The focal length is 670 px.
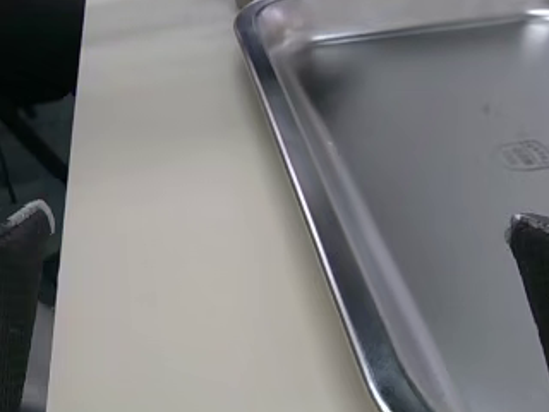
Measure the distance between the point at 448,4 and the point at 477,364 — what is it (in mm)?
243

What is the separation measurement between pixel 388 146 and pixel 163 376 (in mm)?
139

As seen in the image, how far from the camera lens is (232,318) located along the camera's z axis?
0.680ft

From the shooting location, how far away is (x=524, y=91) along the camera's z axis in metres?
0.31

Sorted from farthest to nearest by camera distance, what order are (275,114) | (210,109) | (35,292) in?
1. (210,109)
2. (275,114)
3. (35,292)

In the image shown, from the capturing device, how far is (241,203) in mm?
255

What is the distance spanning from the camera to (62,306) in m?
0.22

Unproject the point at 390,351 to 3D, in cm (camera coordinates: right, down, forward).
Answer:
(2.7, 3.4, 16.3)

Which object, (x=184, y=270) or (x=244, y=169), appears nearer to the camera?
(x=184, y=270)

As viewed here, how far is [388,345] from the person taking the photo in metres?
0.16

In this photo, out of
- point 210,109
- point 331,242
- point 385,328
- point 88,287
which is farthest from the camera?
point 210,109

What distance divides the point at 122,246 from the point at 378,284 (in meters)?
0.09

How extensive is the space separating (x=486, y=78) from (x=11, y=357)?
0.949 ft

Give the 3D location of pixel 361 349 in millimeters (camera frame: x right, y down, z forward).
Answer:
(20, 34, 163)

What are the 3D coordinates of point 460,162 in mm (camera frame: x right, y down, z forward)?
(73, -17, 268)

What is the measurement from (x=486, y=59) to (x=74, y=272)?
22.9 centimetres

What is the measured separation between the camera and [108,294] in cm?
21.9

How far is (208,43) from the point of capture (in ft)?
1.25

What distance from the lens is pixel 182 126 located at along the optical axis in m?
0.31

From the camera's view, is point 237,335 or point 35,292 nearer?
point 35,292

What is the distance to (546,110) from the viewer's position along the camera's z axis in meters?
0.30

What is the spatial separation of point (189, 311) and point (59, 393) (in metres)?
0.05

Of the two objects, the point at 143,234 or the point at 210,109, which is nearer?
the point at 143,234
